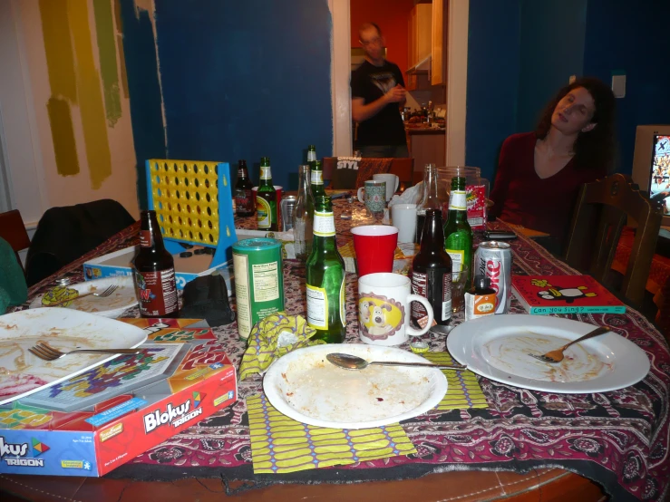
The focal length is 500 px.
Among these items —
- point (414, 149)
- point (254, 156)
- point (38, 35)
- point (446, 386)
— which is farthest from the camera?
point (414, 149)

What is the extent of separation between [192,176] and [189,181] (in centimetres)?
3

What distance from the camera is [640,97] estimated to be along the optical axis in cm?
314

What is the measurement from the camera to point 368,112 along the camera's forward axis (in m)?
4.06

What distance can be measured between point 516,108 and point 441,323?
3.64 meters

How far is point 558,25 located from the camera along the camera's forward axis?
338cm

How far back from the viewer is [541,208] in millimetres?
2537

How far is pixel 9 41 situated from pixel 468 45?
123 inches

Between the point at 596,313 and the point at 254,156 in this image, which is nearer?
the point at 596,313

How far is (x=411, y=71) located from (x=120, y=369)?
6.91 m

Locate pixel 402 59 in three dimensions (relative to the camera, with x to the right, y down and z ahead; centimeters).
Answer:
(107, -305, 793)

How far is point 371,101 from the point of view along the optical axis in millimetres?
4086

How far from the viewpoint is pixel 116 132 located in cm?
339

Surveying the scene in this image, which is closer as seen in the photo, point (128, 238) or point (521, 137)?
point (128, 238)

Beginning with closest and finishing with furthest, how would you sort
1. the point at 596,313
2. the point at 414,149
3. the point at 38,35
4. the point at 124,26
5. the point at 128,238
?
the point at 596,313 → the point at 128,238 → the point at 38,35 → the point at 124,26 → the point at 414,149

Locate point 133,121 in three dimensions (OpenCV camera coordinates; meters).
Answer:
(-1.47, -0.94, 3.64)

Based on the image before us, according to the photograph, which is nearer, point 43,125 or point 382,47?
point 43,125

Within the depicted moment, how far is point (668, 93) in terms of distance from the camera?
10.2 ft

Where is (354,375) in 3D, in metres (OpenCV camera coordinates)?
(0.03, 0.19, 0.75)

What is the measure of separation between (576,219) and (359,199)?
0.93 meters

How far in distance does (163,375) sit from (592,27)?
11.0 ft

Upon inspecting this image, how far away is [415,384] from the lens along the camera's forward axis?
72cm

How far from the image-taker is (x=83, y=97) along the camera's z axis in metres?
3.02
